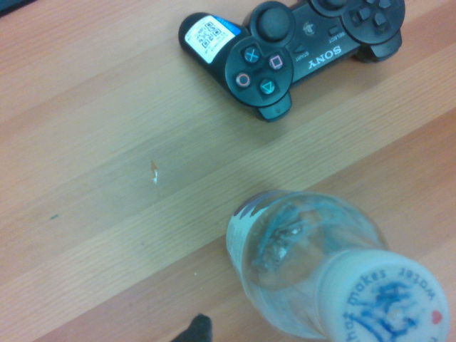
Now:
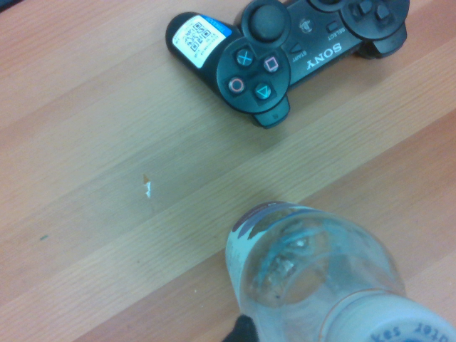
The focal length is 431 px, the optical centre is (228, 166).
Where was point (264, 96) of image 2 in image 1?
[268, 91]
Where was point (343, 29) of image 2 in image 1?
[343, 33]
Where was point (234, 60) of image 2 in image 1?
[241, 57]
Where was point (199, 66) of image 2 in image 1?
[209, 61]
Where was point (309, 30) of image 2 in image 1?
[312, 33]
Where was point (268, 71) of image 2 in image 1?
[273, 68]
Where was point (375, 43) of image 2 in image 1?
[372, 47]
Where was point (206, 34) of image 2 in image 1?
[216, 32]
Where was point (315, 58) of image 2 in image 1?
[317, 59]
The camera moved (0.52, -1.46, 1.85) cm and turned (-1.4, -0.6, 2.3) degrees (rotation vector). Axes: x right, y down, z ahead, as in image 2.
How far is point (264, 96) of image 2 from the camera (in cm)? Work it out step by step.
Same point in image 1: (268, 91)
Lens distortion: small
Corrected for the turn = (268, 91) rotated by (1.4, 0.6, -2.3) degrees = (269, 78)
Disparity in y = 78 - 96 = -18 px
Pixels from centre = 78 - 166 = -88 px
Depth = (focal length * move down - pixels from centre * move ahead) / disparity = (431 * (-1.46) - (-88) * 1.85) / (-18) = (-629.26 - (-162.8)) / (-18) = -466.46 / (-18) = 25.9 cm
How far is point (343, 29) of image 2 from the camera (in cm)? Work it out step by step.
Same point in image 1: (343, 33)
Lens distortion: small
Corrected for the turn = (343, 33) rotated by (1.4, 0.6, -2.3) degrees = (343, 16)
Disparity in y = 16 - 29 = -13 px
Pixels from centre = 16 - 166 = -150 px
Depth = (focal length * move down - pixels from centre * move ahead) / disparity = (431 * (-1.46) - (-150) * 1.85) / (-13) = (-629.26 - (-277.5)) / (-13) = -351.76 / (-13) = 27.1 cm
